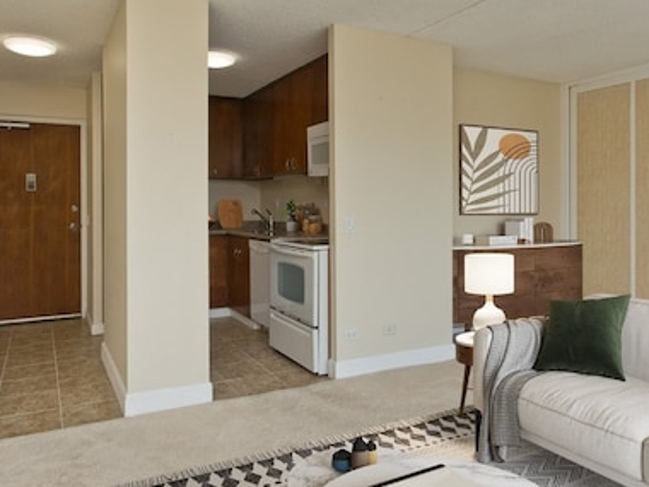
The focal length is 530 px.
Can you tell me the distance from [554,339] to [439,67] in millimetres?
2460

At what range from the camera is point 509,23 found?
3717 millimetres

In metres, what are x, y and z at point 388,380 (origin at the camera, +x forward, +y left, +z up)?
(3.75, -0.44, -0.94)

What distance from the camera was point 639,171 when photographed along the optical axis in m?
4.98

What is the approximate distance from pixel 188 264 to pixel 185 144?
0.73 m

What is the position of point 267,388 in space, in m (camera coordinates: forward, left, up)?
(3.60, 0.38, -0.96)

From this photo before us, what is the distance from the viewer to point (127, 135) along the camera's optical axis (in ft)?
9.88

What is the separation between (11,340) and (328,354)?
9.68ft

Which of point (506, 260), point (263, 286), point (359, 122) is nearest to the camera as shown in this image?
point (506, 260)

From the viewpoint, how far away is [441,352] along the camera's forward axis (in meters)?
4.28

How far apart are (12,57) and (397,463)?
4.40m

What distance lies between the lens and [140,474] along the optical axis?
2.45m

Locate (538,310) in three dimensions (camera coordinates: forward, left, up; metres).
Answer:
(5.07, -2.01, -0.61)

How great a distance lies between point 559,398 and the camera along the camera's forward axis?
2259 mm

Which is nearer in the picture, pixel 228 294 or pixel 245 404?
pixel 245 404

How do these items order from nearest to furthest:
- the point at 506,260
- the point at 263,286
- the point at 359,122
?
1. the point at 506,260
2. the point at 359,122
3. the point at 263,286

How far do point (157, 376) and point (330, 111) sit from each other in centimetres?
210

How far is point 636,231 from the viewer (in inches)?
198

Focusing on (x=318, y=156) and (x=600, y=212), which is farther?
(x=600, y=212)

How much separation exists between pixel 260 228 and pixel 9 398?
3395mm

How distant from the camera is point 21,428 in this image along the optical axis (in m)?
2.95

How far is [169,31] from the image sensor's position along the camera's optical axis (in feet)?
10.1

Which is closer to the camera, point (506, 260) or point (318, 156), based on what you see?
point (506, 260)
